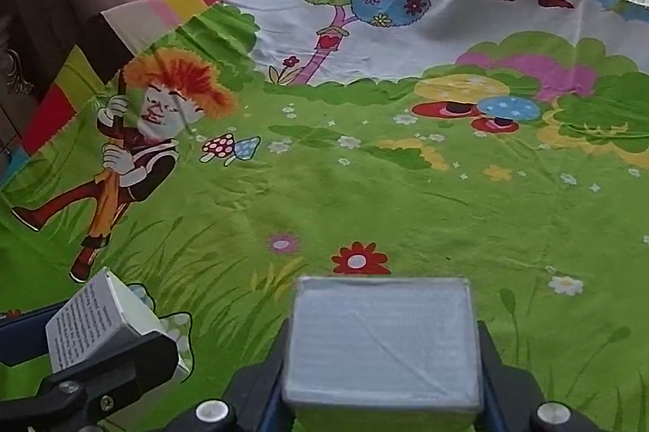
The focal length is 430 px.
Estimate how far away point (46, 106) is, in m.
0.318
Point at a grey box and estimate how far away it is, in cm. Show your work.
Position in the image: (384, 355)
Edges: (286, 357), (479, 358)
Size in pixels = sqrt((479 - 286)^2 + (358 - 357)^2) = 193 px
True size: about 4.3 cm
Distance = focal length * true size / size in pixels = 430 * 4.3 / 193 = 9.6 cm
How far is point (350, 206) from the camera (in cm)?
30.5
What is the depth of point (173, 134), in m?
0.392
